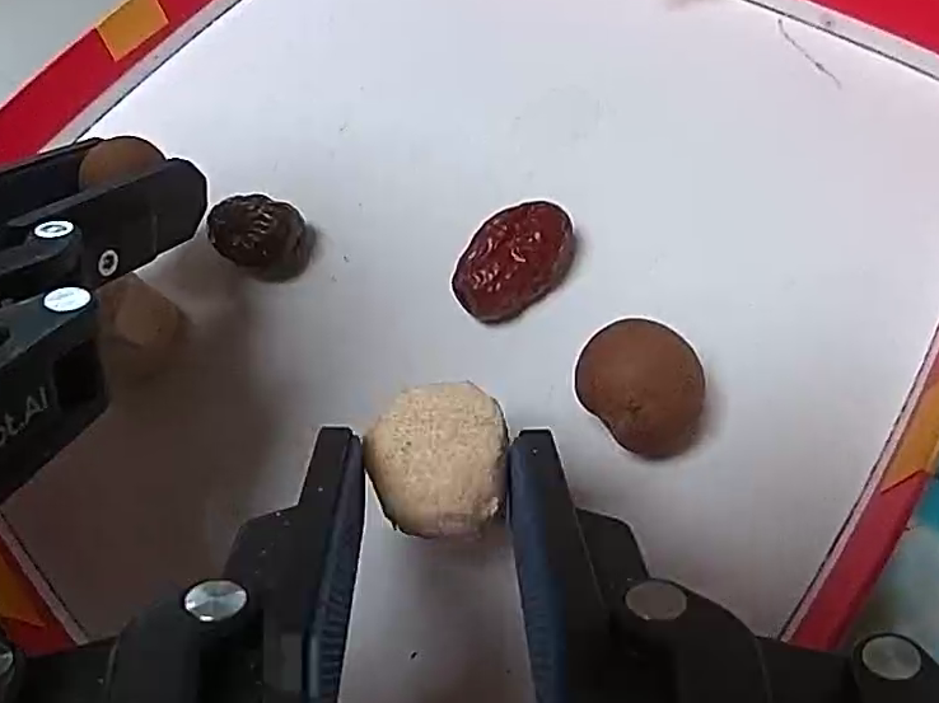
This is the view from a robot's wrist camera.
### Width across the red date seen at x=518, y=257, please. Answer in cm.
2 centimetres.

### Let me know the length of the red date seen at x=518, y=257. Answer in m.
0.03 metres.

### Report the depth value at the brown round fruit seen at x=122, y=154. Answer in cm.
16 centimetres.

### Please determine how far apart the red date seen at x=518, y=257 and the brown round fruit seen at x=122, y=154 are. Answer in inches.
4 inches.

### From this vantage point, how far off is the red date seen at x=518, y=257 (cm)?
17 centimetres.

